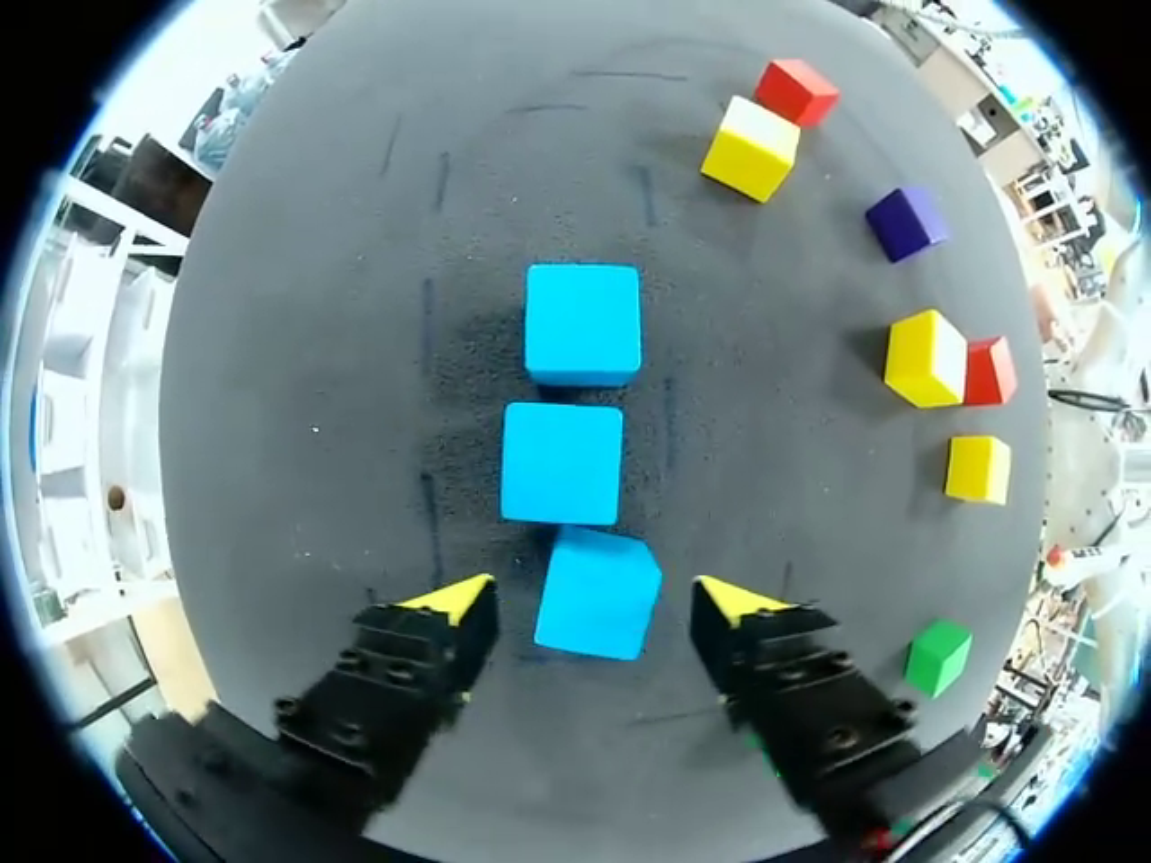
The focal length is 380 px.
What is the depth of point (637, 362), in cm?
9.5
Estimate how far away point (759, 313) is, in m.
0.127
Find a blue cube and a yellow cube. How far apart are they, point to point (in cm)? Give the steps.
Blue cube: at (581, 328), depth ≈ 9.4 cm
Yellow cube: at (749, 160), depth ≈ 10.6 cm
Offset across the image ≈ 9.9 cm
Depth offset = 10.6 - 9.4 = 1.2 cm
Distance = √(offset across the image² + depth offset²) = √(9.9² + 1.2²) = 10.0 cm
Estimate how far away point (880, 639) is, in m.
0.129
